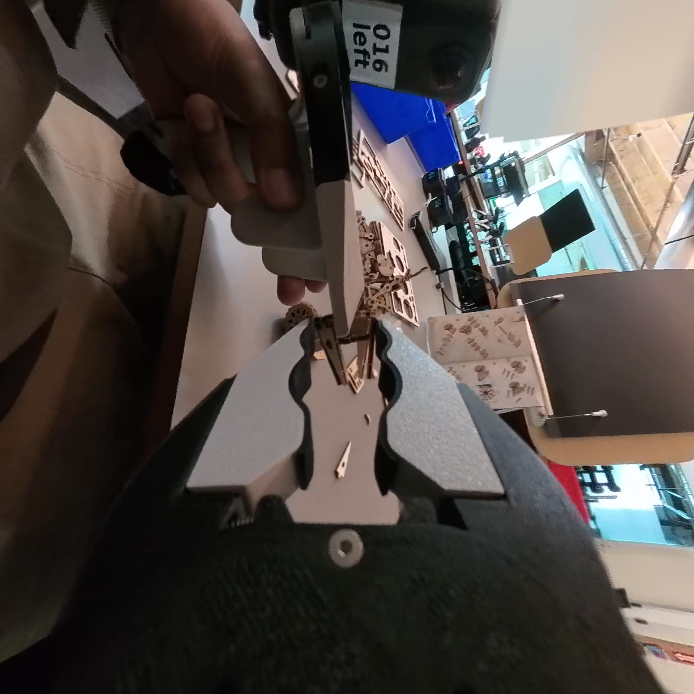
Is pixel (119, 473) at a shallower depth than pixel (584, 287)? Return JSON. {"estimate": true}
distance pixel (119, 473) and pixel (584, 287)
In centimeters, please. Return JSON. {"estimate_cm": 71.3}
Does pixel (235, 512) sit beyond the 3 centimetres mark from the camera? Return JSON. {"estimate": true}
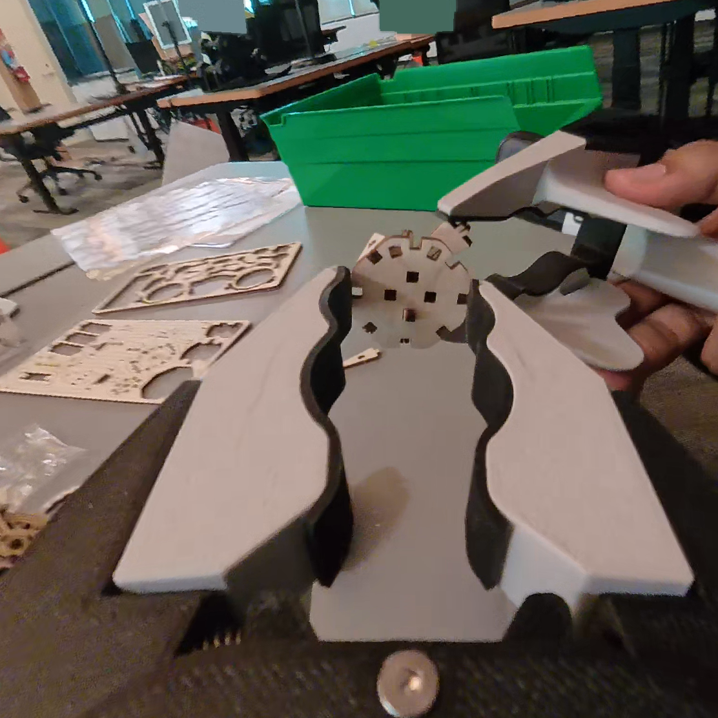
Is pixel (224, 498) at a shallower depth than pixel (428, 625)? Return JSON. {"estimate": true}
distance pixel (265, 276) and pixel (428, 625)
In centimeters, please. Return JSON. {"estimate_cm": 33.9}
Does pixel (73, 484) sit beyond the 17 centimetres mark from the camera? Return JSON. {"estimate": true}
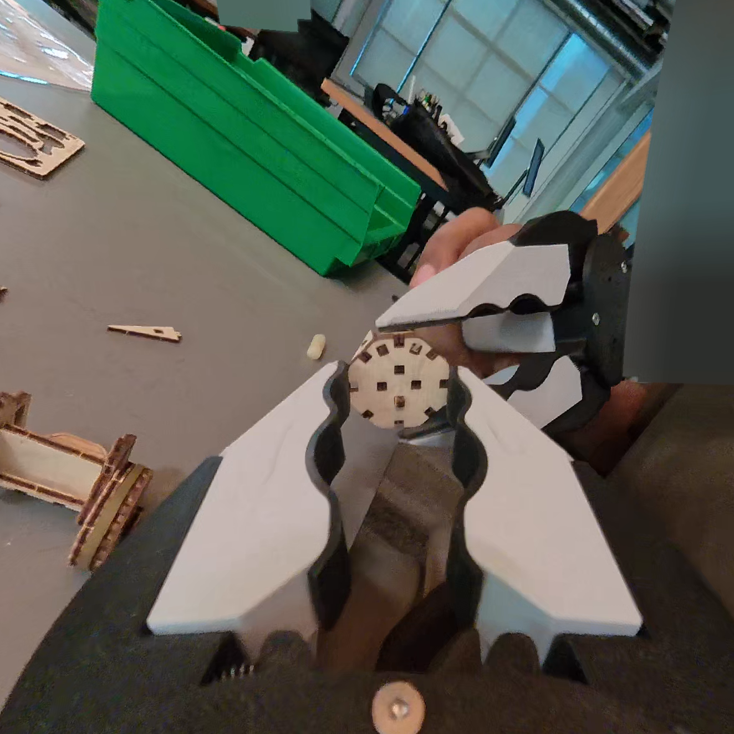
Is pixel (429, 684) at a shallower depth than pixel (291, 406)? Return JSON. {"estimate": true}
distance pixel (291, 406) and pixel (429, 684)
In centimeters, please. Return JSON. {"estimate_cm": 7.2}
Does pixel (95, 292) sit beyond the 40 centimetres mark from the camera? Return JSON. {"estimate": false}
